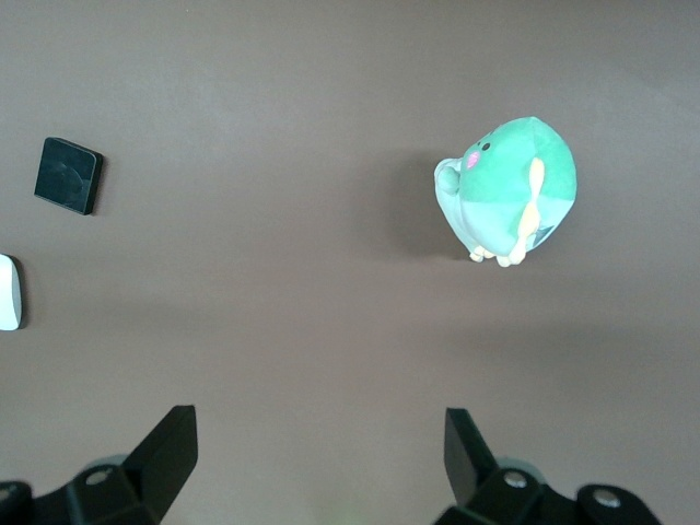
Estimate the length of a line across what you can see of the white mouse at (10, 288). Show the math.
Real size: about 10.3 cm
Edges: (10, 259), (10, 329)
Size in pixels = 329 - 259 = 70 px
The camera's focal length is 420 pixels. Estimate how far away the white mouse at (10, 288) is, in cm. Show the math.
Depth = focal length * real size / size in pixels = 420 * 10.3 / 70 = 61.8 cm
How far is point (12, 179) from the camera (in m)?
0.580
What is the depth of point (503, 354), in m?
0.582
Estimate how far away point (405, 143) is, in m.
0.535
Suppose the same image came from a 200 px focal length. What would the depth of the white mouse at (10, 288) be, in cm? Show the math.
Depth = focal length * real size / size in pixels = 200 * 10.3 / 70 = 29.4 cm
